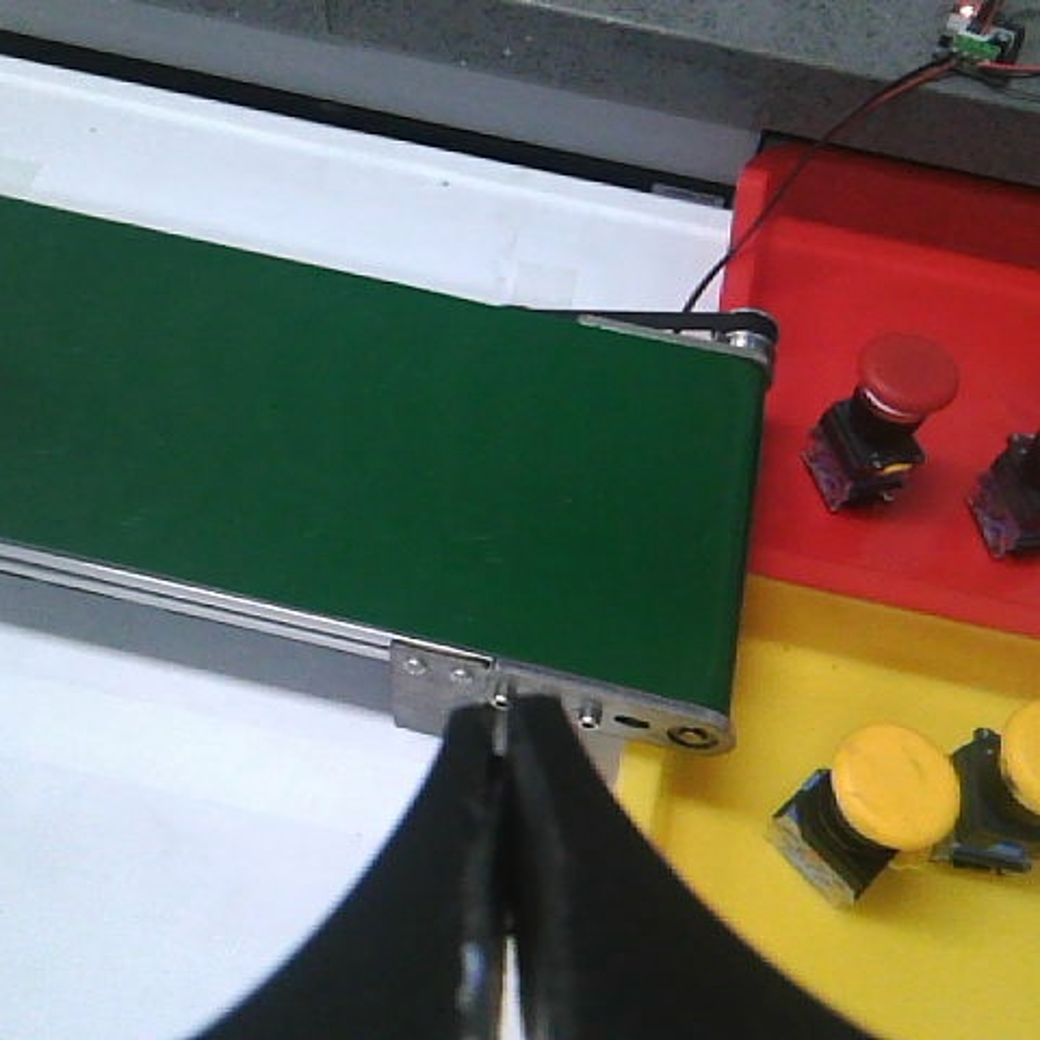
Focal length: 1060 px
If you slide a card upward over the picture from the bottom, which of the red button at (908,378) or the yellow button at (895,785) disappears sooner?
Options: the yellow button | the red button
the yellow button
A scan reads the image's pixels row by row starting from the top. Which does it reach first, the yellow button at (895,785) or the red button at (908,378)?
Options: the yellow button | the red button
the red button
